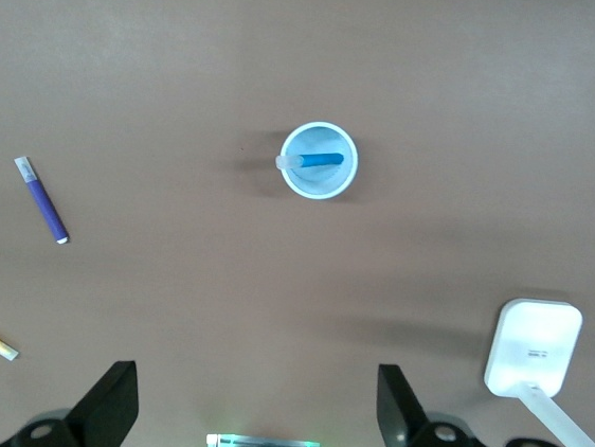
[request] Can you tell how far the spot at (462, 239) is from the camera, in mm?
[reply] around 610 mm
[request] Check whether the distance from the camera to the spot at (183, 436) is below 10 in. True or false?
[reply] false
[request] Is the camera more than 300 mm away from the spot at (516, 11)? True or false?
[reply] true
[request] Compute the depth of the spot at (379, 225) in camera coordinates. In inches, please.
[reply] around 23.7 in
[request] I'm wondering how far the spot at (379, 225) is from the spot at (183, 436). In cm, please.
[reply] around 49.4 cm
